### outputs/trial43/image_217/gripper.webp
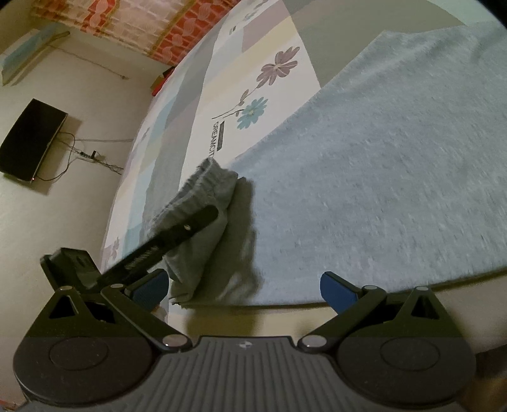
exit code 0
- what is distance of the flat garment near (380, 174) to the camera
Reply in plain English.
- Approximately 7.1 in.
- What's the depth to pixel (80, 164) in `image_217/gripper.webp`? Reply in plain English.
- 61.5 in, roughly.
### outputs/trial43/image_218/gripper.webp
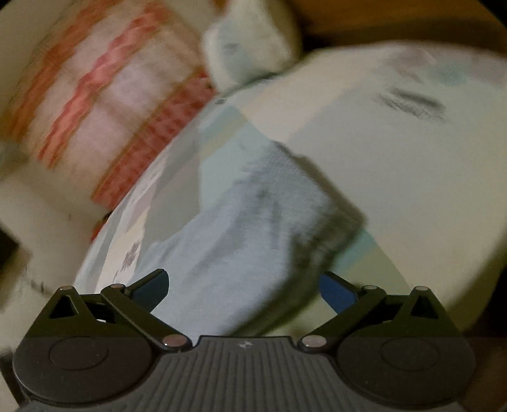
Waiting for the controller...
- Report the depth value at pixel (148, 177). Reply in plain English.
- About 47.5 in from the camera.
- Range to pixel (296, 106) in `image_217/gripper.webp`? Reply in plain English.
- 11.9 in from the camera.
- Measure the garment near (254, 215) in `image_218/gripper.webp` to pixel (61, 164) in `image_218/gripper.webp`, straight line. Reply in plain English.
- Looks like 119.6 in.
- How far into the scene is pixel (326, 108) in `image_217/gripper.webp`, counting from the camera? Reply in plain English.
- It's about 9.8 in away.
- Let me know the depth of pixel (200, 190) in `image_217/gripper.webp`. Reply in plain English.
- It's about 10.4 in away.
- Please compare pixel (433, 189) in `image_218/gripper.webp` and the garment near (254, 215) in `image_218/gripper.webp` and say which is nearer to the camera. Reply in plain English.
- I'd say pixel (433, 189) in `image_218/gripper.webp`.
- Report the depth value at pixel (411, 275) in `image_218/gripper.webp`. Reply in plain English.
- About 4.9 in from the camera.
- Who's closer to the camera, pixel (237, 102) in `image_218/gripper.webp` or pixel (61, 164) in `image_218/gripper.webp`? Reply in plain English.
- Pixel (237, 102) in `image_218/gripper.webp`, I think.
